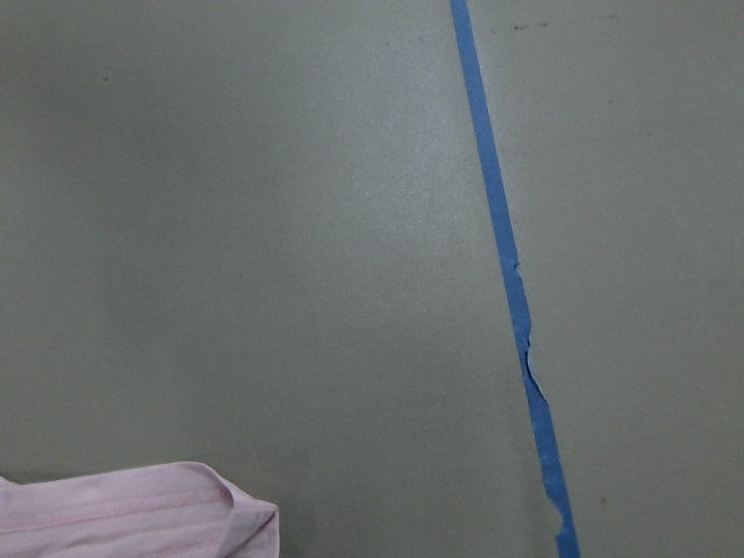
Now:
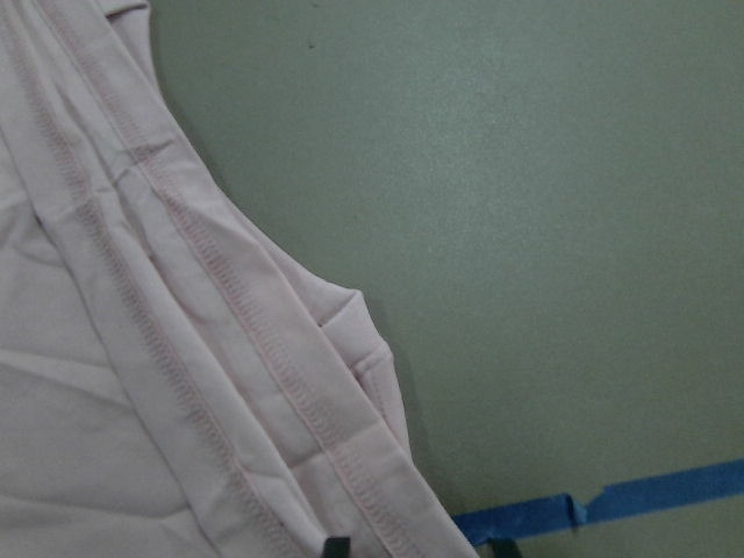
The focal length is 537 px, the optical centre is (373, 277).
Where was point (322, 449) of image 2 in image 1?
out of view
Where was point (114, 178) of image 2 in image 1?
out of view
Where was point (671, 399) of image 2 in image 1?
out of view
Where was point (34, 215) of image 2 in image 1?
out of view
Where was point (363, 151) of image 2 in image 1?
out of view
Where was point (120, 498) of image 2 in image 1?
out of view
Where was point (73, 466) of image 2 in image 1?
out of view
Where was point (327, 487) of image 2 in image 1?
out of view
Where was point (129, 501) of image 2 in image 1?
out of view
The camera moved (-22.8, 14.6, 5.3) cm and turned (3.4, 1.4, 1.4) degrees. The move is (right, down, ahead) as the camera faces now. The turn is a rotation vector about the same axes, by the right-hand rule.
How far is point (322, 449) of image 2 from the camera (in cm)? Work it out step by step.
Same point in image 1: out of view, so can't triangulate
Estimated depth ≈ 16.1 cm
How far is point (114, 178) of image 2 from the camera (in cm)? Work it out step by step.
Same point in image 1: out of view, so can't triangulate
Estimated depth ≈ 19.8 cm
